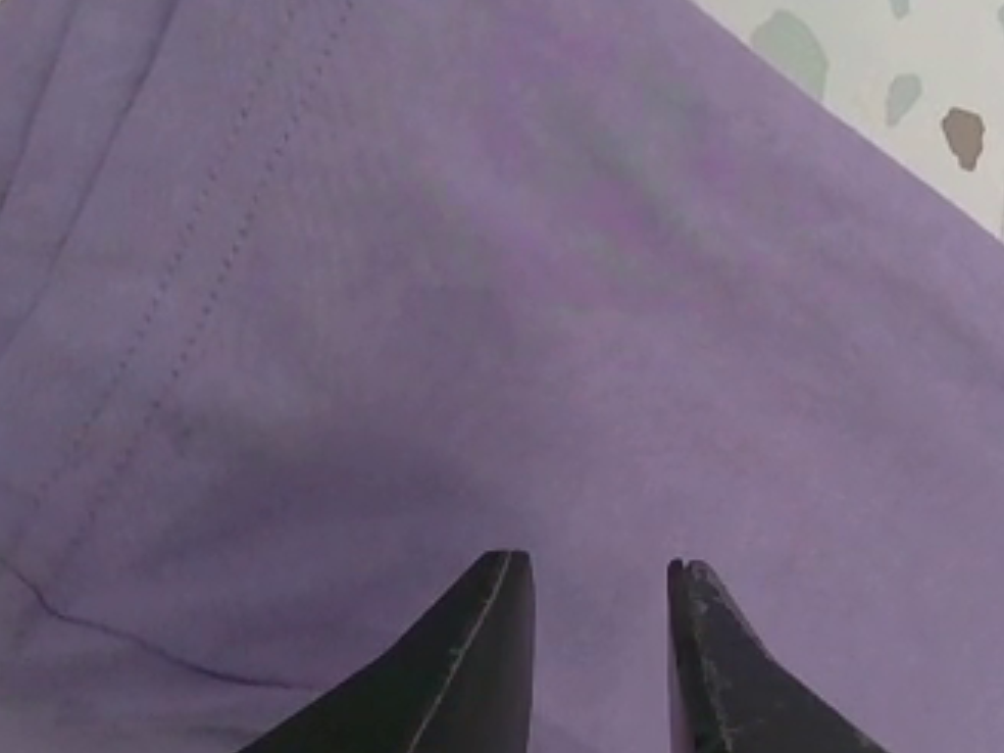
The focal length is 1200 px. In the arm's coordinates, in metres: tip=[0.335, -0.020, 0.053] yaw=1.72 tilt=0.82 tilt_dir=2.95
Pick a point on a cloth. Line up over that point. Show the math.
Cloth: at (341, 240)
Going straight down, the gripper lands at: (514, 520)
Gap right in the picture ≈ -0.026 m
Gap up in the picture ≈ 0.043 m
Picture right, in the arm's axes = (cos(yaw), sin(yaw)) = (cos(1.72), sin(1.72)) = (-0.149, 0.989)
Picture up, in the arm's axes = (-sin(yaw), cos(yaw)) = (-0.989, -0.149)
Move = gap right × picture right + gap up × picture up = -0.026 × (-0.149, 0.989) + 0.043 × (-0.989, -0.149) = (-0.039, -0.032) m
New position = tip + move = (0.335, -0.020) + (-0.039, -0.032) = (0.296, -0.052) m
Length of the move = √((-0.039)² + (-0.032)²) = 0.050 m
Lined up before moving (within 0.02 m)? 0.050 ≥ 0.02, so no
